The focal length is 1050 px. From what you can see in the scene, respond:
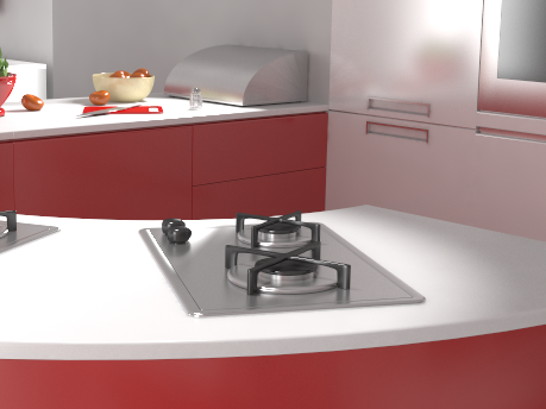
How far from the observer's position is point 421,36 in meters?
3.25

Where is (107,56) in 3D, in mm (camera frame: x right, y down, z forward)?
(-686, -616, 4404)

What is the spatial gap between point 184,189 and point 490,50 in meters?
1.00

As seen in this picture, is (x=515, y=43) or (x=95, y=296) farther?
(x=515, y=43)

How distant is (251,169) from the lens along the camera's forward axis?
11.0 ft

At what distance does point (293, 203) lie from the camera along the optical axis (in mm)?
3513

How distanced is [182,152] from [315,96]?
25.7 inches

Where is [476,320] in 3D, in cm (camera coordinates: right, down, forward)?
(24, 14, 125)

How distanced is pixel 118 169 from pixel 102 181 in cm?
6

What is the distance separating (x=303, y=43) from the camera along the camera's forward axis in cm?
360

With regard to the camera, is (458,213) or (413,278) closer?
(413,278)

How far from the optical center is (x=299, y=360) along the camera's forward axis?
3.88 ft

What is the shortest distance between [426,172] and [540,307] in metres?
2.02

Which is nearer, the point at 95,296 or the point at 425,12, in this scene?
the point at 95,296

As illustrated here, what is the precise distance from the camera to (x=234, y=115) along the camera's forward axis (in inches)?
128

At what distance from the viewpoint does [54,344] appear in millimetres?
1145

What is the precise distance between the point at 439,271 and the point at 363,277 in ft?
0.41

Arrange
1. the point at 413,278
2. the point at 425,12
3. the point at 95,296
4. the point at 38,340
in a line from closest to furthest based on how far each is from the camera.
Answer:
the point at 38,340
the point at 95,296
the point at 413,278
the point at 425,12

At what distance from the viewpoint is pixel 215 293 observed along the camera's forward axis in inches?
51.9

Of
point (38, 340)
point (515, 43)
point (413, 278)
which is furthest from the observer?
point (515, 43)

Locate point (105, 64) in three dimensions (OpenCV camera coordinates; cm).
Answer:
(-70, -58, 443)

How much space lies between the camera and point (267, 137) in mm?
3376

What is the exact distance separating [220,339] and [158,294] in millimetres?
188
